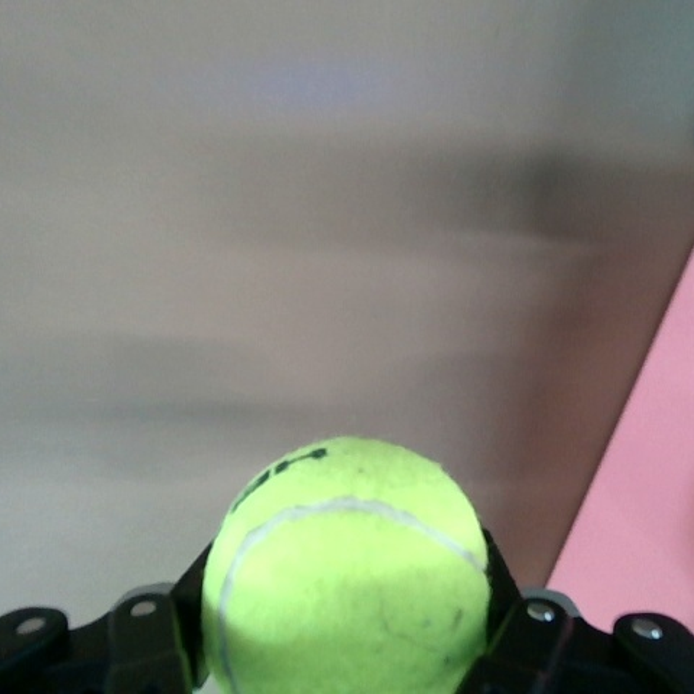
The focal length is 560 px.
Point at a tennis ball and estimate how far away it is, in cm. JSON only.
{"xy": [346, 586], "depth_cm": 10.4}
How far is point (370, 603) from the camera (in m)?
0.104
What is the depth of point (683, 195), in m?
0.185
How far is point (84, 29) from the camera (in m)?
0.133
